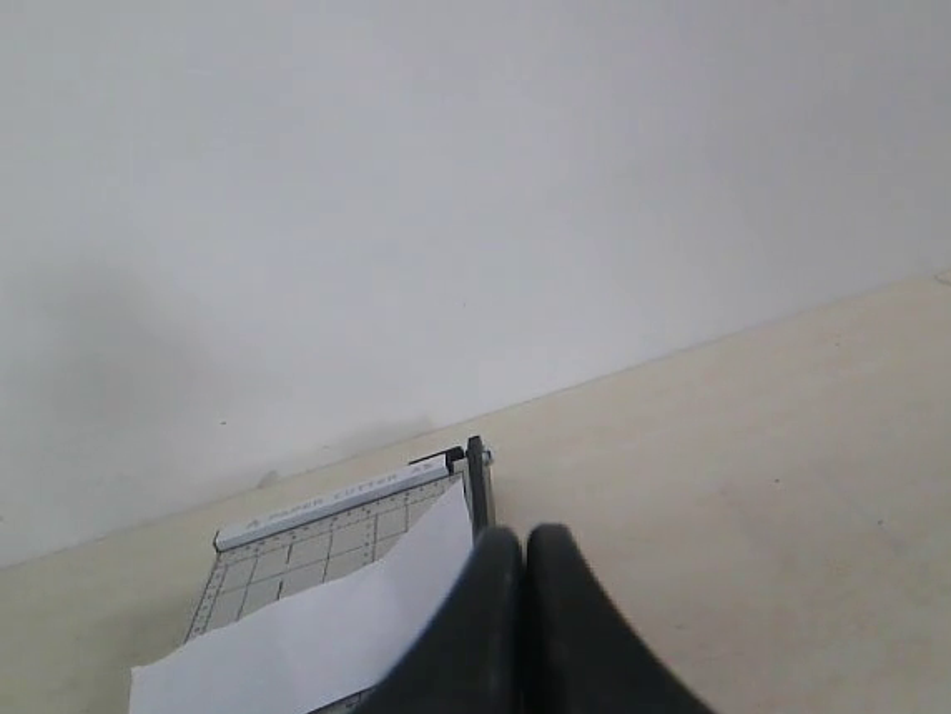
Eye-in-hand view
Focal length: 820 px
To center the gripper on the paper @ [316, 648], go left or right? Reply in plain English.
The paper @ [316, 648] lies to the gripper's left.

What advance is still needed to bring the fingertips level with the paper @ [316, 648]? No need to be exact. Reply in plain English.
The remaining forward travel before the fingers are even with the paper @ [316, 648] is 0.25 m.

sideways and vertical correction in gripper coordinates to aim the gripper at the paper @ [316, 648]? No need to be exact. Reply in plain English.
The alignment correction needed for the paper @ [316, 648] in the end effector's frame is 0.10 m to the left and 0.21 m down.

